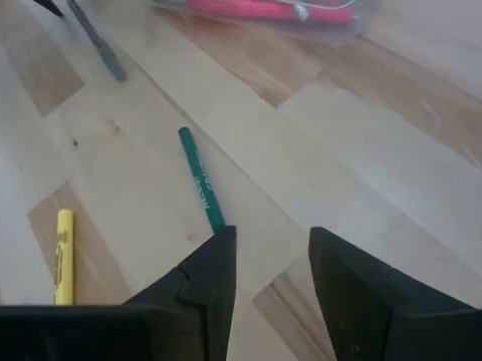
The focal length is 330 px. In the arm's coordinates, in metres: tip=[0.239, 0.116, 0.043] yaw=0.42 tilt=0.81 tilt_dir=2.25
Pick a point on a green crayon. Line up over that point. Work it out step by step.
Green crayon: pixel (199, 181)
Going straight down, the gripper lands at: (296, 269)
Gap right in the picture ≈ -0.057 m
Gap up in the picture ≈ 0.056 m
Picture right, in the arm's axes = (cos(yaw), sin(yaw)) = (cos(0.42), sin(0.42)) = (0.913, 0.408)
Picture up, in the arm's axes = (-sin(yaw), cos(yaw)) = (-0.408, 0.913)
Move = gap right * picture right + gap up * picture up = -0.057 * (0.913, 0.408) + 0.056 * (-0.408, 0.913) = (-0.075, 0.028) m
New position = tip + move = (0.239, 0.116) + (-0.075, 0.028) = (0.164, 0.144) m
Length of the move = sqrt((-0.075)^2 + 0.028^2) = 0.080 m
Already lined up (within 0.02 m)? 0.080 >= 0.02, so no
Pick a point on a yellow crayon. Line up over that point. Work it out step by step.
Yellow crayon: pixel (64, 255)
Going straight down, the gripper lands at: (296, 269)
Gap right in the picture ≈ -0.141 m
Gap up in the picture ≈ 0.011 m
Picture right, in the arm's axes = (cos(yaw), sin(yaw)) = (cos(0.42), sin(0.42)) = (0.913, 0.408)
Picture up, in the arm's axes = (-sin(yaw), cos(yaw)) = (-0.408, 0.913)
Move = gap right * picture right + gap up * picture up = -0.141 * (0.913, 0.408) + 0.011 * (-0.408, 0.913) = (-0.133, -0.047) m
New position = tip + move = (0.239, 0.116) + (-0.133, -0.047) = (0.106, 0.069) m
Length of the move = sqrt((-0.133)^2 + (-0.047)^2) = 0.141 m
Already lined up (within 0.02 m)? 0.141 >= 0.02, so no
